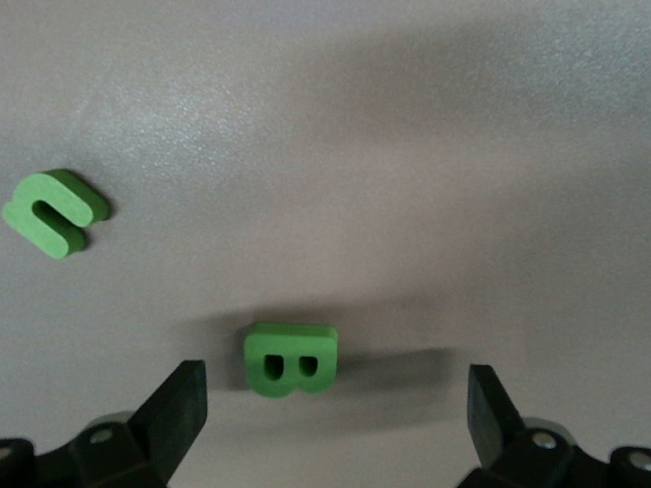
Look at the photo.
* **left or right the green B-shaped letter:** left
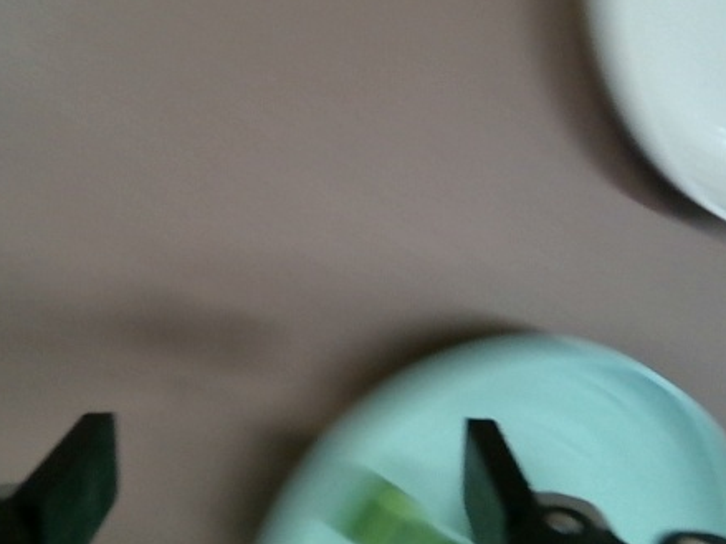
* **left or right the blurred green letter seen at (394, 531):** right
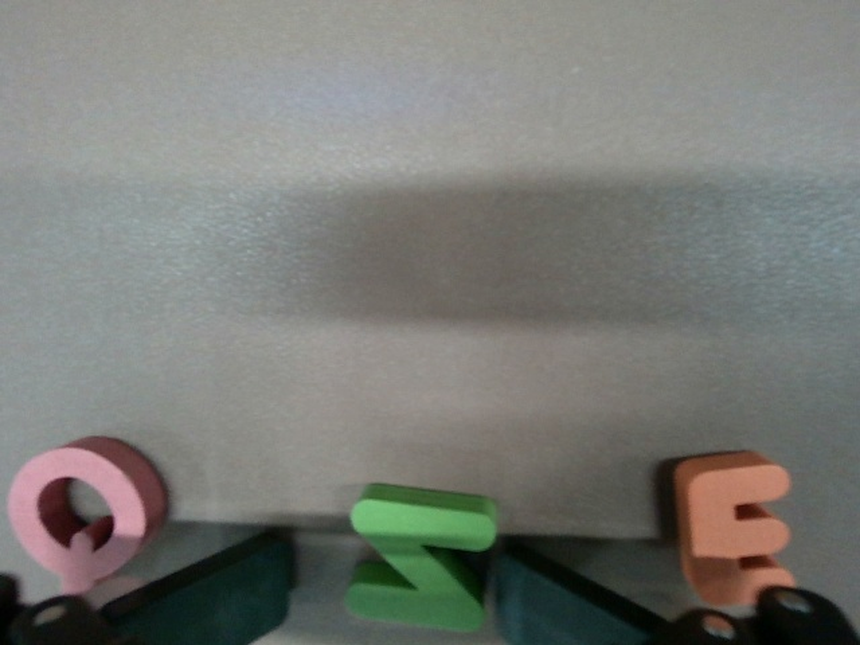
* **left or right the pink Q-shaped letter seen at (85, 504):** left
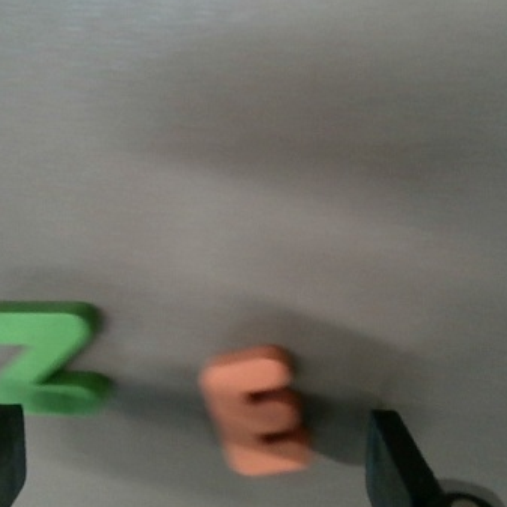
* **left or right the green letter seen at (41, 357):** left
